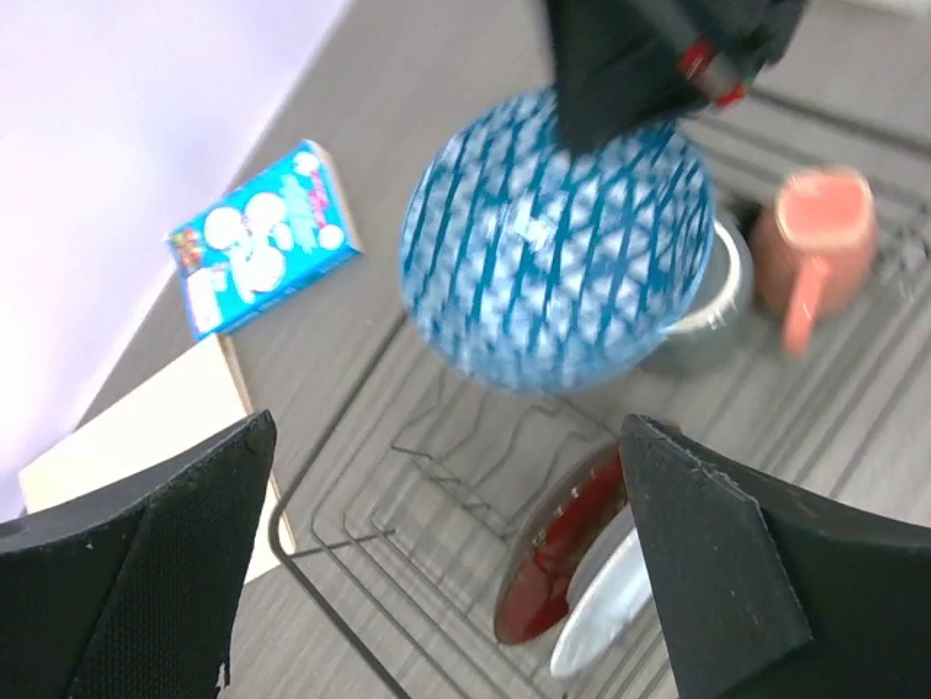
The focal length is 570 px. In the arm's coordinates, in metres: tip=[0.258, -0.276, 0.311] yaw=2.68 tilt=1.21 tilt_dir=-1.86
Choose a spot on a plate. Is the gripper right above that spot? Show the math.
Plate: at (576, 508)
Going straight down, the gripper lands at: (578, 470)
Error right in the image: about -0.003 m
Error up in the image: about -0.018 m
Image right, in the arm's axes = (cos(yaw), sin(yaw)) = (cos(2.68), sin(2.68)) = (-0.895, 0.445)
Image up, in the arm's axes = (-sin(yaw), cos(yaw)) = (-0.445, -0.895)
Move = error right * image right + error up * image up = -0.003 * (-0.895, 0.445) + (-0.018) * (-0.445, -0.895) = (0.011, 0.015) m
New position = tip + move = (0.258, -0.276) + (0.011, 0.015) = (0.269, -0.261) m
Distance to move = sqrt(0.011^2 + 0.015^2) = 0.019 m
Lined up (within 0.02 m)? 0.019 < 0.02, so yes
